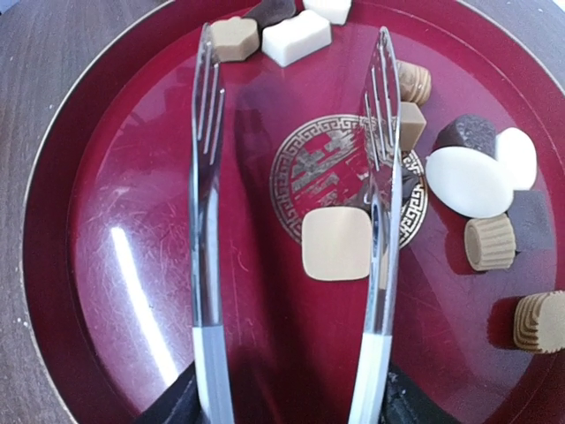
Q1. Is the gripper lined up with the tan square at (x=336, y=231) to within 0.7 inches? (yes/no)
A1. No.

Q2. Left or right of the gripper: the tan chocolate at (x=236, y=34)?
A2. Left.

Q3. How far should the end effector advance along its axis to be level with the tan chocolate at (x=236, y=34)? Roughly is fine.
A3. About 0.10 meters.

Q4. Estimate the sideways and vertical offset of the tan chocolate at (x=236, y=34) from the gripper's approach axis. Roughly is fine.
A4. Left 0.03 meters / up 0.12 meters.

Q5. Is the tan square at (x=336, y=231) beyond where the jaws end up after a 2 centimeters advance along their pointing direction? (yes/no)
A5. Yes.

